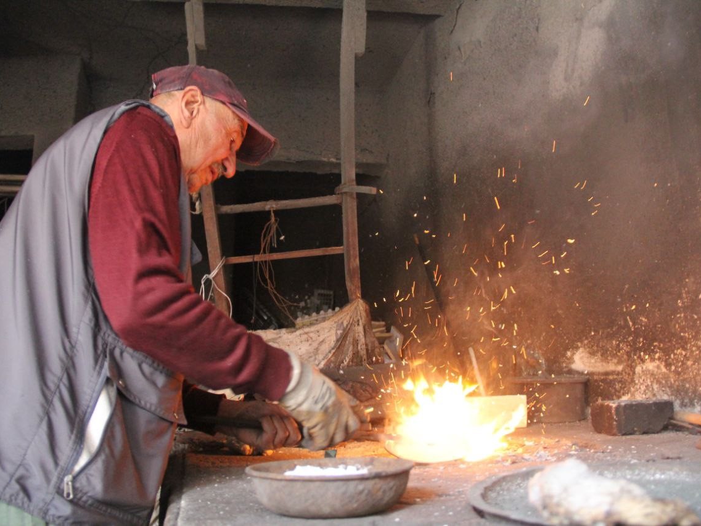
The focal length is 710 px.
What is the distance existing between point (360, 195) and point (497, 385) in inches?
148

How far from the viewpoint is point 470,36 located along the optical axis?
514cm

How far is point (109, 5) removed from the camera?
549 centimetres

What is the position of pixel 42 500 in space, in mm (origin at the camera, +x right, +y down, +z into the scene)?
(-687, 530, 1587)

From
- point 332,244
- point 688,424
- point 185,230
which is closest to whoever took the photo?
point 185,230

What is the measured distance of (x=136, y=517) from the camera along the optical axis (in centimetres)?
177

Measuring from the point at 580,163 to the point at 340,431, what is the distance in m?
2.41

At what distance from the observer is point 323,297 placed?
8747mm

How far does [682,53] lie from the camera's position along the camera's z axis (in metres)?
3.02

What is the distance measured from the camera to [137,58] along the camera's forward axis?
628 centimetres

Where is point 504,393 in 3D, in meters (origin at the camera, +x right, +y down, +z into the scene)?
(0.85, 0.73, 3.98)

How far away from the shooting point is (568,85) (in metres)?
3.91

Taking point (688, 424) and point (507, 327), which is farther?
point (507, 327)

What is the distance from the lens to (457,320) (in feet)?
17.8

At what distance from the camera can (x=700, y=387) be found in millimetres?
2974

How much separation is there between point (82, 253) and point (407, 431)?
1582 mm

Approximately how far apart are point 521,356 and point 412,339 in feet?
6.52

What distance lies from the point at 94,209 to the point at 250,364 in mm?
515

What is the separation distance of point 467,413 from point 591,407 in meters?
0.62

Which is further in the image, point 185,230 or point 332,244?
point 332,244

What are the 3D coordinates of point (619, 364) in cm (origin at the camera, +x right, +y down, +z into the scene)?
(131, 49, 349)

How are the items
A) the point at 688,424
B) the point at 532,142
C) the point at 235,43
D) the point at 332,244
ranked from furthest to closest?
1. the point at 332,244
2. the point at 235,43
3. the point at 532,142
4. the point at 688,424
